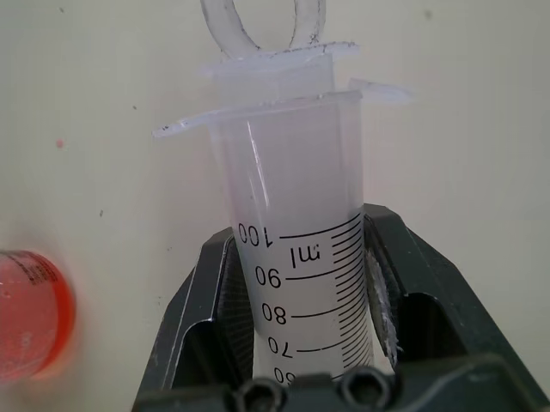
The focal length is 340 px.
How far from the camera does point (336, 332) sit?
0.263 feet

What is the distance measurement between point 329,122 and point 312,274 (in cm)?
3.3

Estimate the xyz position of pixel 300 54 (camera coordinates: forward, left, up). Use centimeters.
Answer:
(6.9, -0.6, 3.1)

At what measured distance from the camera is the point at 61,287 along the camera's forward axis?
16.6 cm

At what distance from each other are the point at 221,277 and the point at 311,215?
0.023m

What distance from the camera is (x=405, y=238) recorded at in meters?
0.070

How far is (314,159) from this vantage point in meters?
0.070

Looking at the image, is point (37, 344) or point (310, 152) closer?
point (310, 152)

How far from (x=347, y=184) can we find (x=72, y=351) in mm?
161

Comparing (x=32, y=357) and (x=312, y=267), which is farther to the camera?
(x=32, y=357)

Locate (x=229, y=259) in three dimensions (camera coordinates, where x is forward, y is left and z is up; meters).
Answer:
(0.074, 0.009, -0.012)

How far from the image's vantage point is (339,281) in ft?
0.251

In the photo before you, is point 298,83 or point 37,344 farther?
point 37,344

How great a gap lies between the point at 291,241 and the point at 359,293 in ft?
0.074

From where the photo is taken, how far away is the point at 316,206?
71mm

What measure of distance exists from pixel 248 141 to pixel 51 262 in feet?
0.483

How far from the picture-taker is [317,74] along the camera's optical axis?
0.070 meters

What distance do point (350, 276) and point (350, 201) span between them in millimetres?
18

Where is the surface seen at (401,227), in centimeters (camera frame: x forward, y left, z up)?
(7.4, -2.8, -0.5)

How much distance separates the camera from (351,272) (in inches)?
3.05

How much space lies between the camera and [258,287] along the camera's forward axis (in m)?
0.078
